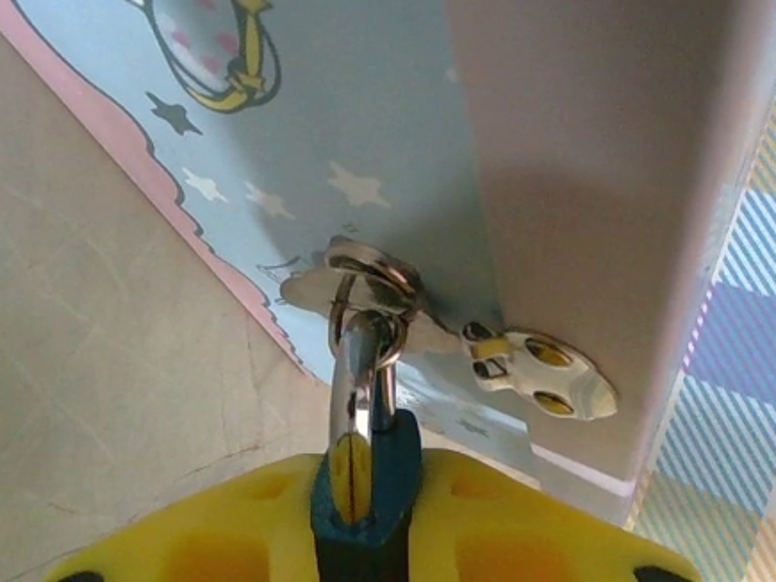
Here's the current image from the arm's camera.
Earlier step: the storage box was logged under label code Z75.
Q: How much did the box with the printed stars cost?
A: Can't tell from the photo.
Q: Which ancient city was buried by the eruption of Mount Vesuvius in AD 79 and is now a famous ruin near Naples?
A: Pompeii
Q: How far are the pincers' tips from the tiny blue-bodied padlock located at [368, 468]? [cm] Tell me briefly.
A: My estimate: 2.3 cm.
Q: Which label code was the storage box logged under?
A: The storage box was logged under label code Z75.
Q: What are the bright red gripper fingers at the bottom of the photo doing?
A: The fingers are yellow, not red; they're holding a padlock.
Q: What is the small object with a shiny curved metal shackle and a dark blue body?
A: A padlock
